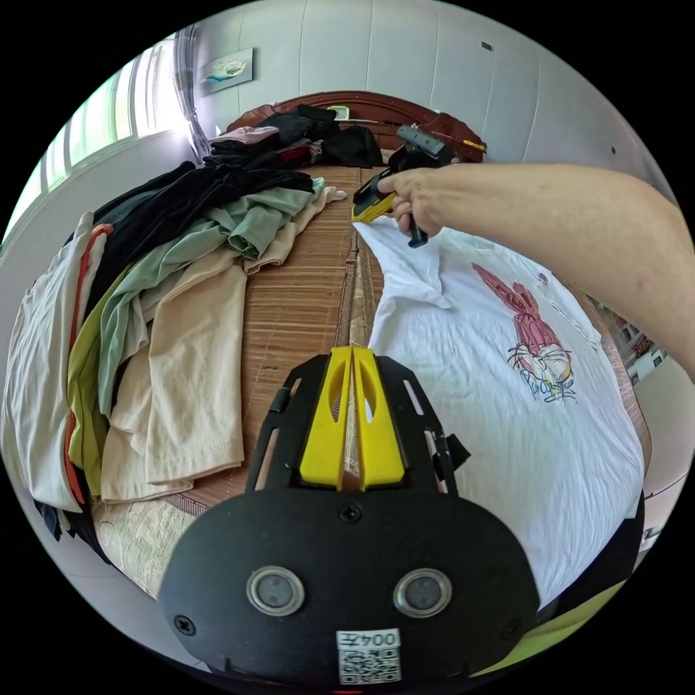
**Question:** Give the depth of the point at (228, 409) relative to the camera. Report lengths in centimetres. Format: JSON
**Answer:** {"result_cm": 20}

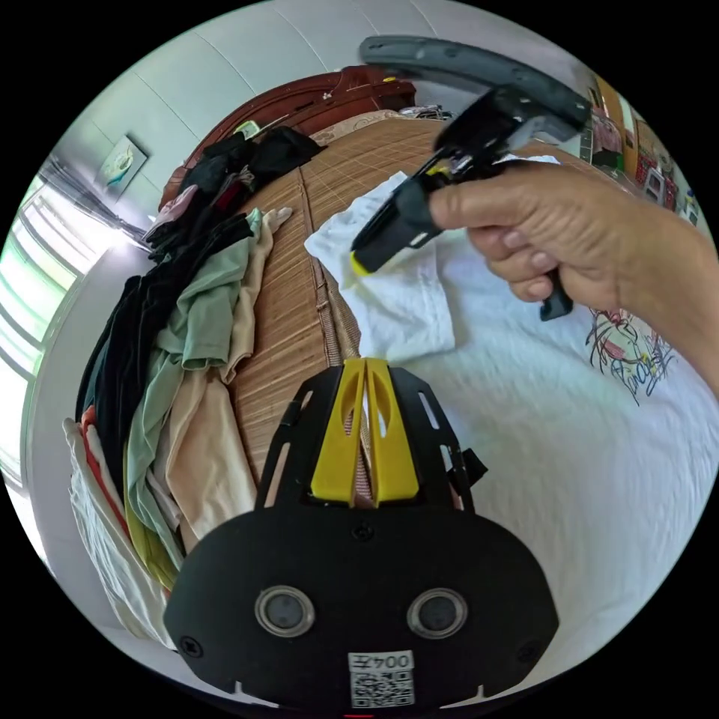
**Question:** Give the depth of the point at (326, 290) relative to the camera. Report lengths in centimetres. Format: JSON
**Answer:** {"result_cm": 29}

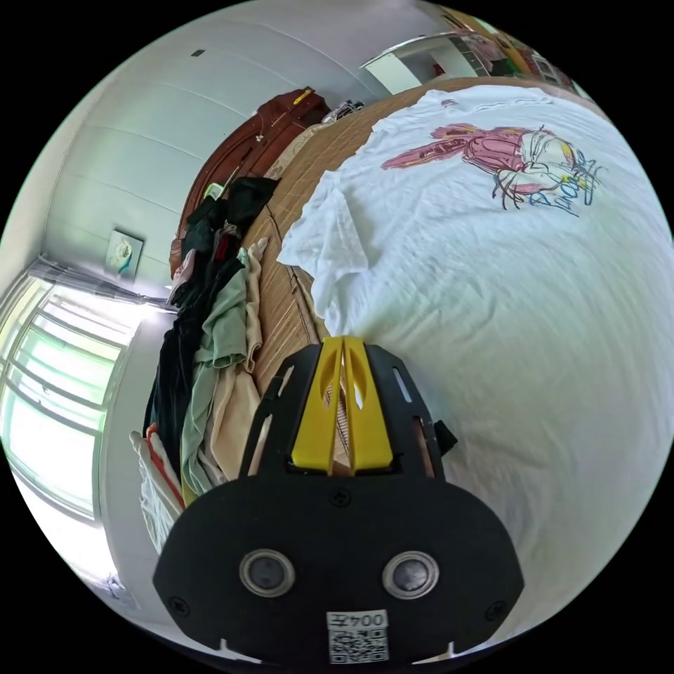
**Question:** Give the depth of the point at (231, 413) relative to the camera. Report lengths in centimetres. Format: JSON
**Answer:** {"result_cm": 34}

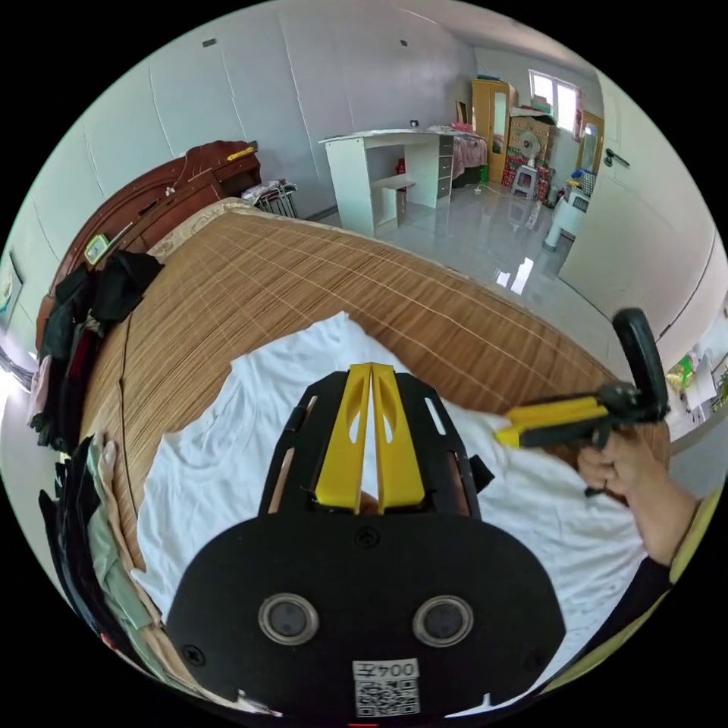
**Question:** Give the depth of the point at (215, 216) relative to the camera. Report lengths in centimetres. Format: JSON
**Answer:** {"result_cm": 110}

